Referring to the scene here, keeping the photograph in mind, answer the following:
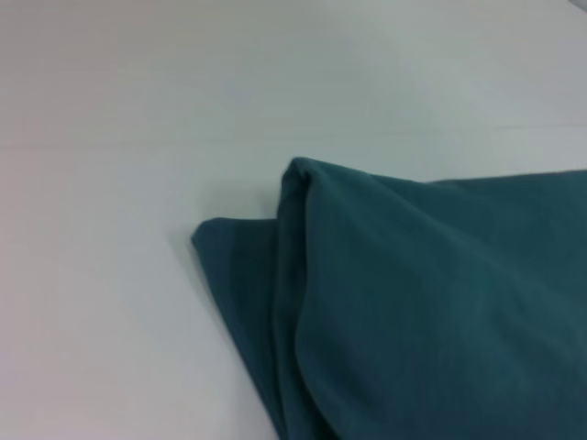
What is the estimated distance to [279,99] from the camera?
44.3 centimetres

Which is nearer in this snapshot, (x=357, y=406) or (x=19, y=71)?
(x=357, y=406)

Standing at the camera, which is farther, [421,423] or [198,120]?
[198,120]

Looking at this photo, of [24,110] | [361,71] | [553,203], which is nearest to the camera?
[24,110]

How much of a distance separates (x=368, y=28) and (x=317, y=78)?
158 millimetres

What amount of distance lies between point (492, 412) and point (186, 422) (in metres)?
0.130

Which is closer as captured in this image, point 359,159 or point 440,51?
point 359,159

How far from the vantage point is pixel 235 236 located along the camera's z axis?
30.7 centimetres

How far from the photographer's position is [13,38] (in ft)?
1.361

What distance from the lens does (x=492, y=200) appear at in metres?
0.405

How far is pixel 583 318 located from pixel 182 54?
13.68 inches

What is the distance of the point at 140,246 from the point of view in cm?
29.3

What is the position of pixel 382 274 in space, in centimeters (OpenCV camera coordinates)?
(4.7, 2.5, 27.3)

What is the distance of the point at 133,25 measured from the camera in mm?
475

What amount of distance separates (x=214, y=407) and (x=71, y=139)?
0.196 m

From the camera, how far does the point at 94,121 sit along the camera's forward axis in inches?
14.31

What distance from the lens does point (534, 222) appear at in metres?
0.396

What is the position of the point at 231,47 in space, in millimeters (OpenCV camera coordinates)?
(-49, -155, 491)

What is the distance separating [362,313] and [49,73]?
0.921 feet

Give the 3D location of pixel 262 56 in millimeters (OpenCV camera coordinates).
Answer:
(-22, -148, 493)

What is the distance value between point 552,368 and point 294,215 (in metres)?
0.150

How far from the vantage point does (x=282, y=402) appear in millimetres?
243

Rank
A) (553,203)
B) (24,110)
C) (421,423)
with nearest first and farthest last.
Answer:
(421,423), (24,110), (553,203)
